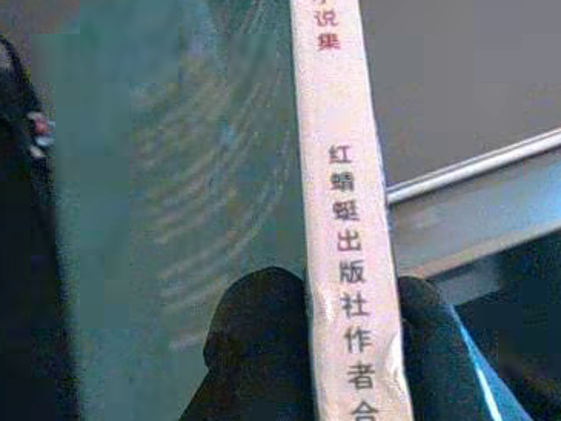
The distance between the lens and the spot at (431, 304) is eight centimetres.
Measured from the camera, the spot at (142, 96) is nineteen centimetres away.
The spot at (248, 163) and the spot at (349, 152) differ in depth, and the closer of them is the spot at (349, 152).
The estimated depth of the spot at (260, 340) from the camera is seven centimetres.
